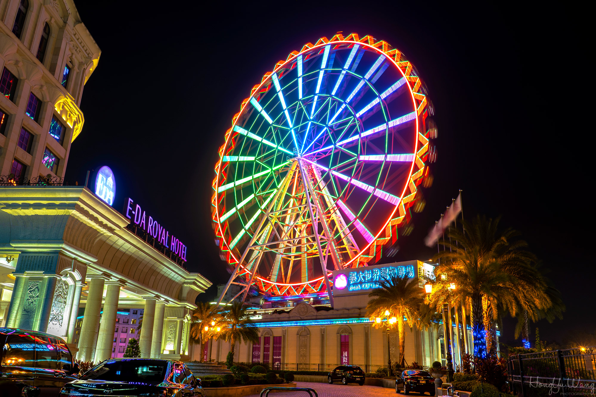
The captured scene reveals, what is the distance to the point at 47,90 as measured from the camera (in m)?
33.0

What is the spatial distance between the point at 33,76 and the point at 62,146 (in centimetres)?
748

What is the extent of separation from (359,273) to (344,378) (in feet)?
59.2

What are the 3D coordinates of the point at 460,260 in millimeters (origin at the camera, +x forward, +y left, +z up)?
(24453, -9000, -3415)

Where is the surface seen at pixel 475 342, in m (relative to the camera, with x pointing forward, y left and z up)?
(22.84, -9.19, -7.46)

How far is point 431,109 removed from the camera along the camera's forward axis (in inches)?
1233

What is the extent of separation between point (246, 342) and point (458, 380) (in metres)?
30.4

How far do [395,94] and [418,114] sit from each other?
8.73 ft

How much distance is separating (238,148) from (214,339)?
2433 centimetres

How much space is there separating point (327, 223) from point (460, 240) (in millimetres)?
16505

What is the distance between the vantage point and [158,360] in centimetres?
876

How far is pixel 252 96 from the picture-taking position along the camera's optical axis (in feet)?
127

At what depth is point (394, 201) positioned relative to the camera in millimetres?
32656

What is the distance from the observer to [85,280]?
80.5 ft

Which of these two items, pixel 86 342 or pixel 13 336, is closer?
pixel 13 336

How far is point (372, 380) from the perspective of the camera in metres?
32.3

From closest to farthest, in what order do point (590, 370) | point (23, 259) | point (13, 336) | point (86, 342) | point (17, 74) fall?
point (13, 336) → point (590, 370) → point (23, 259) → point (86, 342) → point (17, 74)

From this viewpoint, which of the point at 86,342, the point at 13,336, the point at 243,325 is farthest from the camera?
the point at 243,325

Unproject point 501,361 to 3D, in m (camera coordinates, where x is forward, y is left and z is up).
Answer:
(18.45, -8.51, -6.80)

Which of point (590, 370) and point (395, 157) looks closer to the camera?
point (590, 370)

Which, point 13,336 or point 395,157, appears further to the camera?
point 395,157

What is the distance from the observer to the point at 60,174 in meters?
36.3

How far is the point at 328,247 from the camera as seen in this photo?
1556 inches
